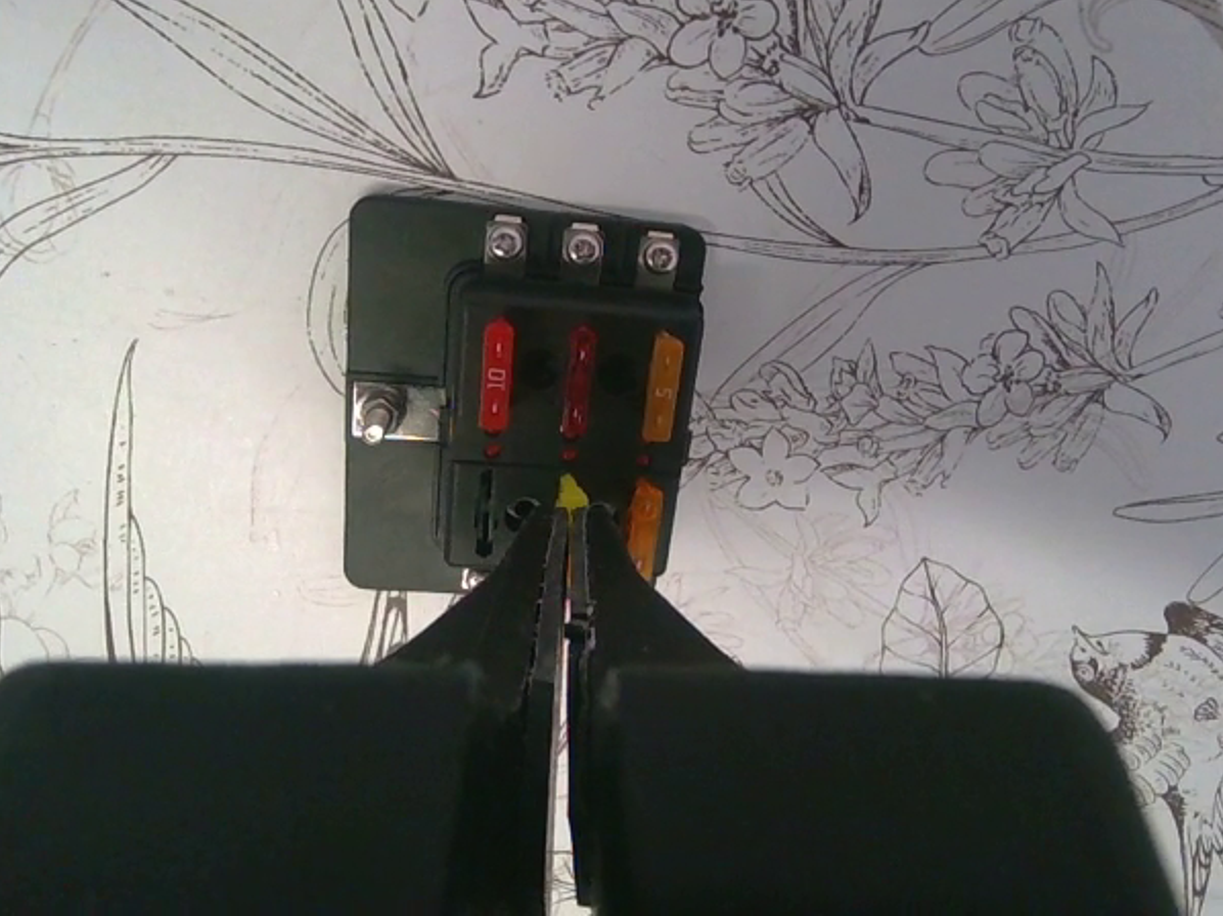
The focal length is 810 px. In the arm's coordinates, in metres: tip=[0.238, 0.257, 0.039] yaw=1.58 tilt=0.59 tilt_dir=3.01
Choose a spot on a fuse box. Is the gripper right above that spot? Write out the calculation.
Fuse box: at (526, 342)
Spot straight below the gripper: (539, 470)
Gap right in the image: about -0.003 m
Gap up in the image: about 0.033 m
Image right, in the arm's axes = (cos(yaw), sin(yaw)) = (cos(1.58), sin(1.58)) = (-0.009, 1.000)
Image up, in the arm's axes = (-sin(yaw), cos(yaw)) = (-1.000, -0.009)
Move = gap right * image right + gap up * image up = -0.003 * (-0.009, 1.000) + 0.033 * (-1.000, -0.009) = (-0.033, -0.003) m
Goal = tip + move = (0.238, 0.257) + (-0.033, -0.003) = (0.205, 0.254) m
Length of the move = sqrt((-0.033)^2 + (-0.003)^2) = 0.033 m
Lined up (within 0.02 m)? 0.033 >= 0.02, so no
